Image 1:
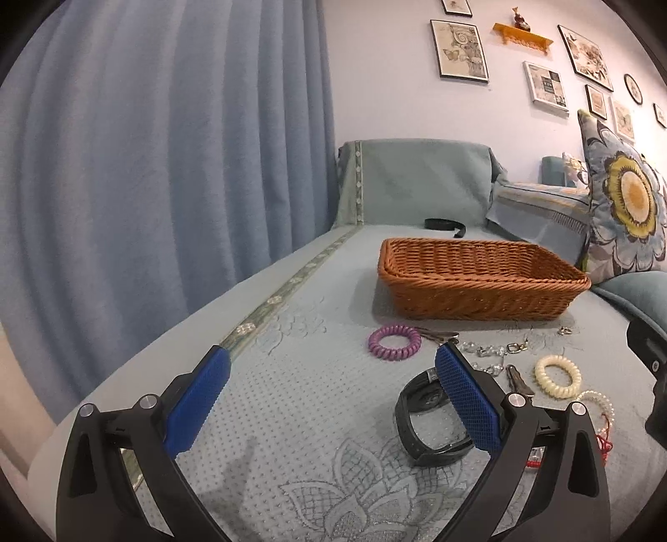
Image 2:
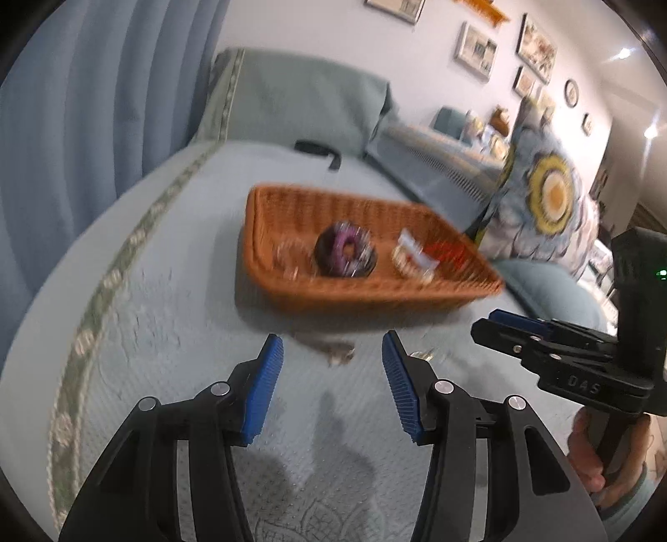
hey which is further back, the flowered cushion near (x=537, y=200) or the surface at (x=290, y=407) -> flowered cushion near (x=537, y=200)
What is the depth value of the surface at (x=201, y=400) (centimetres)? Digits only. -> 6.7
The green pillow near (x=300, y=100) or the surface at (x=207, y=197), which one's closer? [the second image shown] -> surface at (x=207, y=197)
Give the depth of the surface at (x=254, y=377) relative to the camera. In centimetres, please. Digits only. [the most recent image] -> 8.4
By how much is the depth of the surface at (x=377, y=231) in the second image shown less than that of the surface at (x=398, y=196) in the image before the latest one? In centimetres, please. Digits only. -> 79.4
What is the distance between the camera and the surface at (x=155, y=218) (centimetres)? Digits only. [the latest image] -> 30.7
